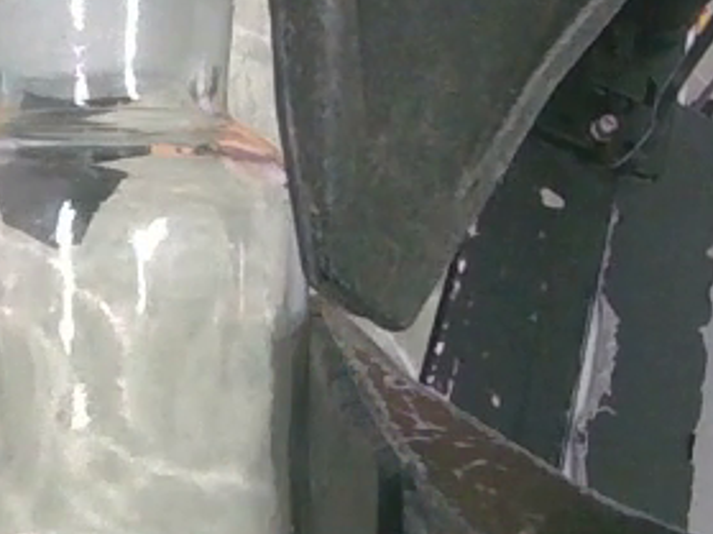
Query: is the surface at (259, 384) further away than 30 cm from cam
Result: no
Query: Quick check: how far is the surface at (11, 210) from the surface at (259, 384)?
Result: ~3.0 cm
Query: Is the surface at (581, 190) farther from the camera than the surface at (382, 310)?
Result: yes
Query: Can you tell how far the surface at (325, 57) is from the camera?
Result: ~9.3 cm
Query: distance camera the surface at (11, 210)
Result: ~10.5 cm
